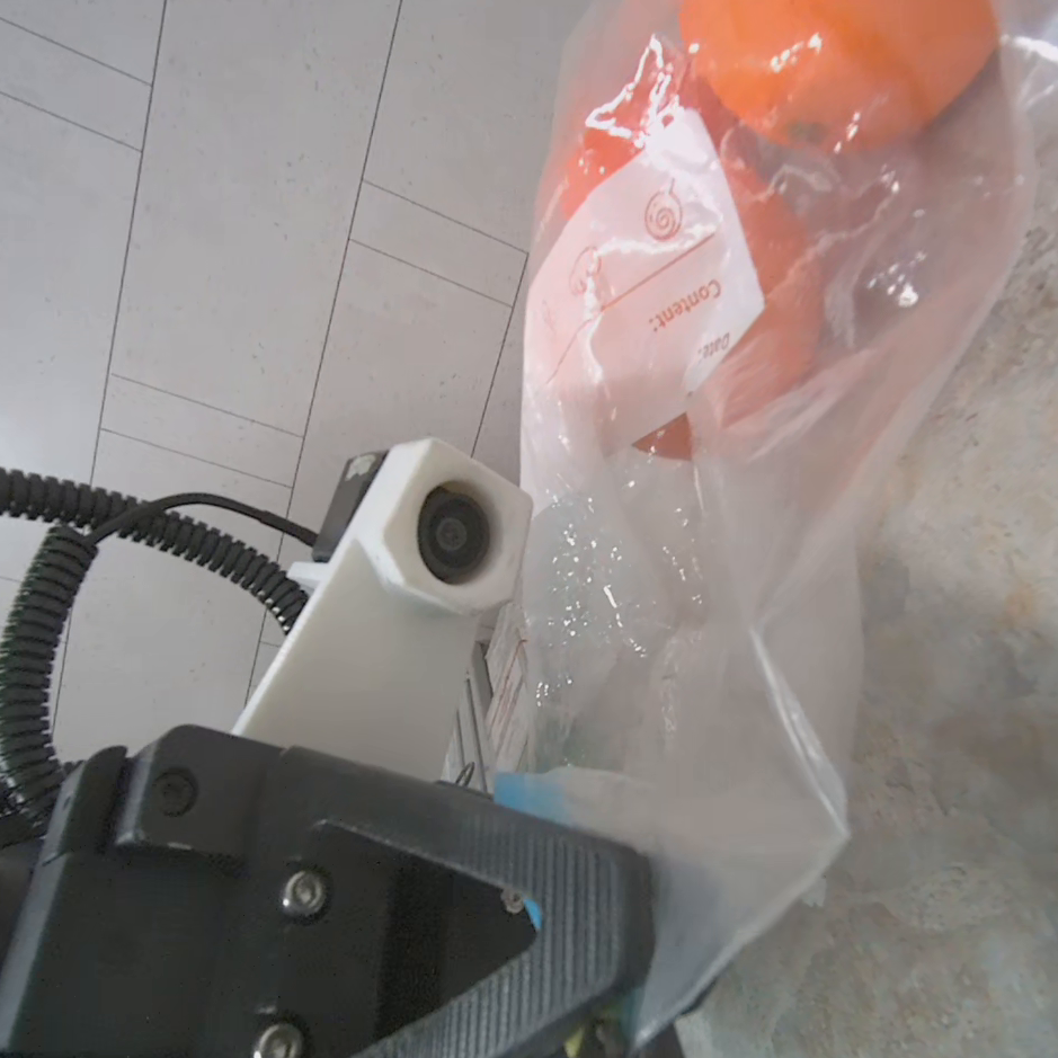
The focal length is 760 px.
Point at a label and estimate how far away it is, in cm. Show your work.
Location: (646, 293)
Edges: (557, 392), (732, 194)
Size in the image = √((732 - 557)² + (392 - 194)²) = 264 px
Physical size ≈ 6.8 cm
Depth = focal length · physical size / size in the image = 760 · 6.8 / 264 = 19.6 cm
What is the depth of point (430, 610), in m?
0.19
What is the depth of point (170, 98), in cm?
49.4
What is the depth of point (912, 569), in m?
0.17
